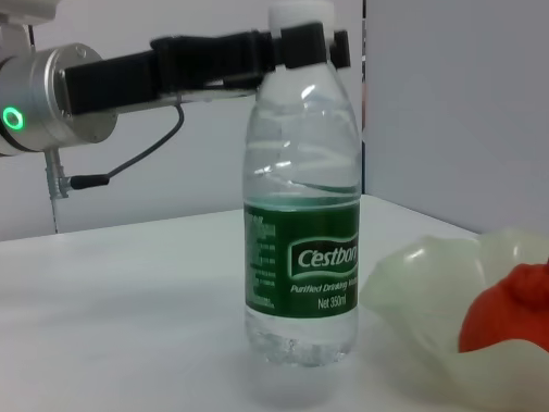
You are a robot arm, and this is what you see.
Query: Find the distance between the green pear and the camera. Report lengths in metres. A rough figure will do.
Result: I can't tell, because I don't see any green pear.
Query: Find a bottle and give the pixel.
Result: column 301, row 245
